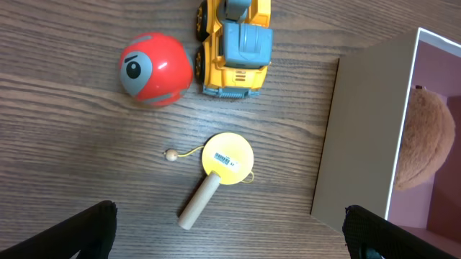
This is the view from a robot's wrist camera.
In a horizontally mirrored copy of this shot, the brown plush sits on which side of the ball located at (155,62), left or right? left
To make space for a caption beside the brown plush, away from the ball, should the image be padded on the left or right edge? right
